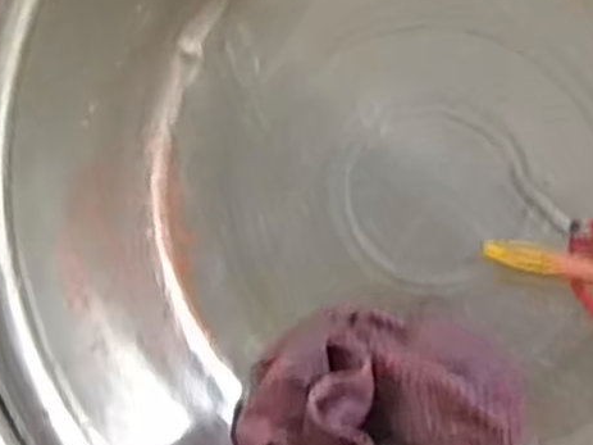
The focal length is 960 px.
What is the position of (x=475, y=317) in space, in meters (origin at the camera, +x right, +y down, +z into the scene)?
(0.138, 0.073, 0.744)

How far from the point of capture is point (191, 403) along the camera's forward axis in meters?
0.718

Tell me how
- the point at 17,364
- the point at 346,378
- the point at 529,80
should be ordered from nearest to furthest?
the point at 17,364 → the point at 346,378 → the point at 529,80

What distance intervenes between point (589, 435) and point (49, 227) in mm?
423

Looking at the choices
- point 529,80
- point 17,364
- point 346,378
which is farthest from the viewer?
point 529,80

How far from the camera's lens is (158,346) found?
0.722 metres

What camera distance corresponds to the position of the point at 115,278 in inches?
28.05

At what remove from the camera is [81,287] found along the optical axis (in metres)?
0.683

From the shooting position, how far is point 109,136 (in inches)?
28.38

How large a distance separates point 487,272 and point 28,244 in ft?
1.132

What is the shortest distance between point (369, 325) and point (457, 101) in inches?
7.47

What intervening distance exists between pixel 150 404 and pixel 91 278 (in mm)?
100

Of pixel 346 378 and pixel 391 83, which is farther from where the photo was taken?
pixel 391 83

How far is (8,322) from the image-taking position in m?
0.601

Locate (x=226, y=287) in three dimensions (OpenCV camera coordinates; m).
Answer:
(-0.056, 0.052, 0.759)

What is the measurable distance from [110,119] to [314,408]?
0.859 ft

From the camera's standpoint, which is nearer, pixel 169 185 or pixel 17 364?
pixel 17 364

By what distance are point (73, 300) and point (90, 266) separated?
1.37 inches

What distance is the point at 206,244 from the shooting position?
0.764m

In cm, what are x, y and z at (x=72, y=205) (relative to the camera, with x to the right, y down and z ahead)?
(-16.1, -1.2, 68.5)

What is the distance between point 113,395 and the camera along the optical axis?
0.644 metres

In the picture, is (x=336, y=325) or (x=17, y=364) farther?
(x=336, y=325)

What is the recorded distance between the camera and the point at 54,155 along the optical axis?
666 mm
